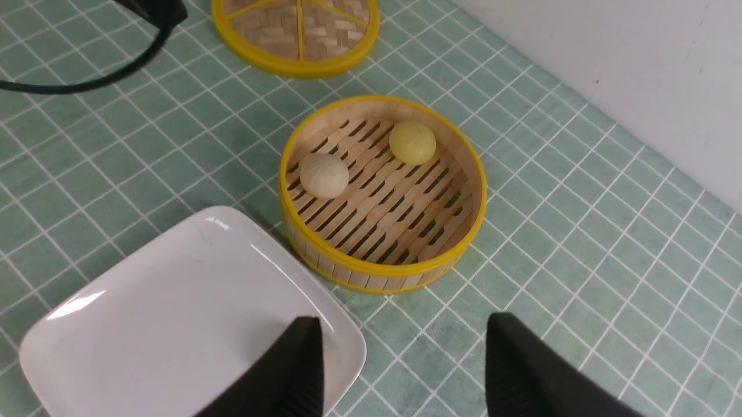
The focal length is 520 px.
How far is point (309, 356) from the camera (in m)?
0.099
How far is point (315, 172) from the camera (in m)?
0.559
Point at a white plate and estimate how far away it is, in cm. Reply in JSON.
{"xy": [151, 340], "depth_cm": 49.7}
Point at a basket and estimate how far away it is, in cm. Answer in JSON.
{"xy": [382, 238], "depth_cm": 56.7}
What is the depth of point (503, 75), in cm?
75.8
